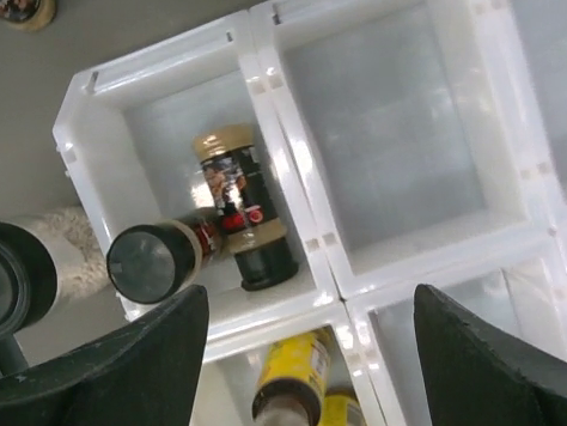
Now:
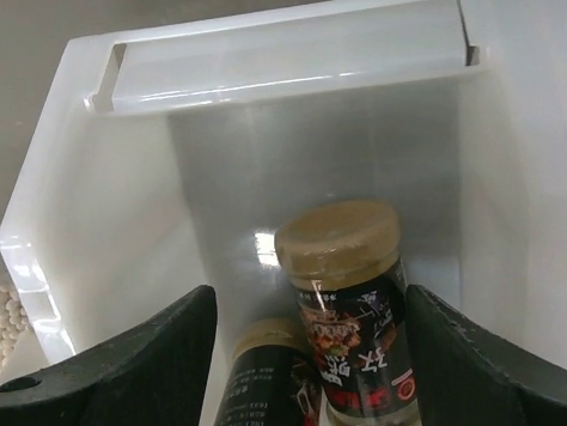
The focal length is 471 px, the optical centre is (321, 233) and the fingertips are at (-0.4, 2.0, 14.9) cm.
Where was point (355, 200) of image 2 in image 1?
[220, 129]
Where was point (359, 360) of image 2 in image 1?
[226, 196]
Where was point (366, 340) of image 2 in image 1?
[228, 184]
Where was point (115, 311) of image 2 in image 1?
[105, 174]
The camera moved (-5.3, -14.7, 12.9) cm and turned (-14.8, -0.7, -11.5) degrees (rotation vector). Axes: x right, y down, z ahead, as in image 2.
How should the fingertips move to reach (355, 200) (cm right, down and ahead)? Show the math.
In image 1: (220, 129)
Lens distortion: small
Without the rotation = (220, 129) rotated by (14.8, 0.7, 11.5) degrees = (254, -29)
Parallax in y = -29 - 200 = -229 px
Pixels from centre = -29 - 233 = -262 px
Depth = (focal length · move down - pixels from centre · move ahead) / parallax = (471 · (-14.7) - (-262) · 12.9) / (-229) = (-6923.7 - (-3379.8)) / (-229) = -3543.9 / (-229) = 15.5 cm
Right of the camera = (x - centre x) · depth / focal length = (355 - 321) · 15.5 / 471 = 1.1 cm
Down from the camera = (y - centre y) · depth / focal length = (200 - 233) · 15.5 / 471 = -1.1 cm
Offset = (right, down, depth) - fingertips = (1.1, -1.1, 15.5) - (-0.4, 2.0, 14.9) = (1.5, -3.1, 0.6) cm
Between the fingers? no
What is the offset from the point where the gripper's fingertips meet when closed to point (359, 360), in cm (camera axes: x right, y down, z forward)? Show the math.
In image 1: (226, 196)
Lens distortion: small
Without the rotation = (226, 196) rotated by (14.8, 0.7, 11.5) degrees = (249, 50)
Parallax in y = 50 - 360 = -310 px
Pixels from centre = 50 - 233 = -183 px
Depth = (focal length · move down - pixels from centre · move ahead) / parallax = (471 · (-14.7) - (-183) · 12.9) / (-310) = (-6923.7 - (-2360.7)) / (-310) = -4563 / (-310) = 14.7 cm
Right of the camera = (x - centre x) · depth / focal length = (359 - 321) · 14.7 / 471 = 1.2 cm
Down from the camera = (y - centre y) · depth / focal length = (360 - 233) · 14.7 / 471 = 4.0 cm
Offset = (right, down, depth) - fingertips = (1.2, 4.0, 14.7) - (-0.4, 2.0, 14.9) = (1.6, 2.0, -0.2) cm
Between the fingers? maybe
